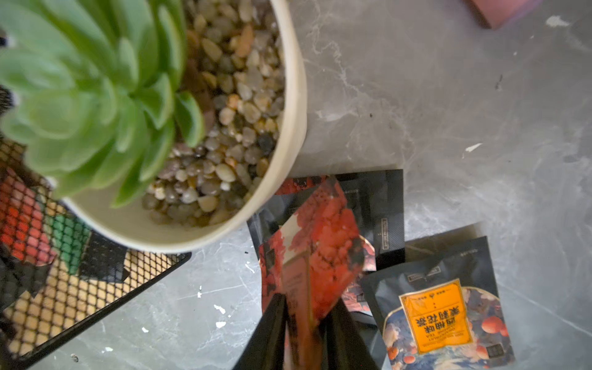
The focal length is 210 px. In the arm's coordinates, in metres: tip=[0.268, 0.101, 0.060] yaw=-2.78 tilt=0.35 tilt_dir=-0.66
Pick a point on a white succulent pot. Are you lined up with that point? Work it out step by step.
White succulent pot: at (288, 153)
Going straight down, the gripper lands at: (303, 304)
Gap right in the picture: about 0.001 m
Gap up in the picture: about 0.065 m
Picture right, in the arm's axes = (cos(yaw), sin(yaw)) = (cos(-2.78), sin(-2.78)) = (-0.935, -0.354)
Picture up, in the arm's axes = (-sin(yaw), cos(yaw)) = (0.354, -0.935)
Move = gap right * picture right + gap up * picture up = 0.001 * (-0.935, -0.354) + 0.065 * (0.354, -0.935) = (0.022, -0.061) m
Target = tip + move = (0.268, 0.101) + (0.022, -0.061) = (0.290, 0.040) m
Length of the move = sqrt(0.022^2 + (-0.061)^2) = 0.065 m
Lined up (within 0.02 m)? 0.065 >= 0.02, so no
